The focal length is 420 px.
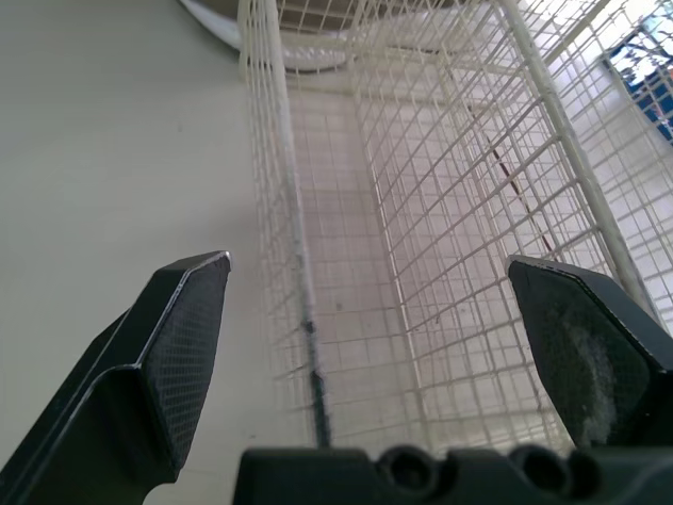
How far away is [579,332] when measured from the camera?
2.83 inches

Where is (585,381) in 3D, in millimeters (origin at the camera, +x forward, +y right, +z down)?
(70, 43, 22)

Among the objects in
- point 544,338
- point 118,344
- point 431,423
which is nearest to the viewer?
point 118,344

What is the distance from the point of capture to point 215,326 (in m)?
0.09

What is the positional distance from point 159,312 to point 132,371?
0.01 m

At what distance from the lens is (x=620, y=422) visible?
0.204 ft

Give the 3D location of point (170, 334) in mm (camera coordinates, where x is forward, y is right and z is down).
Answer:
(67, -27, 13)

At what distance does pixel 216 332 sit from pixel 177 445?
28 millimetres

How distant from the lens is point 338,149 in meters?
0.26

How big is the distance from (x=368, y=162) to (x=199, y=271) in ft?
0.66

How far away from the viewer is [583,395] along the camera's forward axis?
0.232 ft

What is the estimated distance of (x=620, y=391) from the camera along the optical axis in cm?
6.2

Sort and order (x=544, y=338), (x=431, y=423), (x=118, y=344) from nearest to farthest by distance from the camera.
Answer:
1. (x=118, y=344)
2. (x=544, y=338)
3. (x=431, y=423)

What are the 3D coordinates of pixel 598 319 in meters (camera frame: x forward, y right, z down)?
(0.067, 0.043, 0.011)

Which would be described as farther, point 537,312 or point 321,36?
point 321,36

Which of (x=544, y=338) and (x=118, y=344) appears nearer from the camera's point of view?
(x=118, y=344)

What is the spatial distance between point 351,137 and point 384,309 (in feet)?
0.38

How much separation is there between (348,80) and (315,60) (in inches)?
1.10

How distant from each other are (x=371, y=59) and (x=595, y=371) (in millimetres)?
275

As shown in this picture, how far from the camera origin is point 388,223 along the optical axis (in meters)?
0.25

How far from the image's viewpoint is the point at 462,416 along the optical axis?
214 millimetres

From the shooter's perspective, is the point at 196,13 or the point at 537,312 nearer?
the point at 537,312

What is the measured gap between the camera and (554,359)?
0.08m
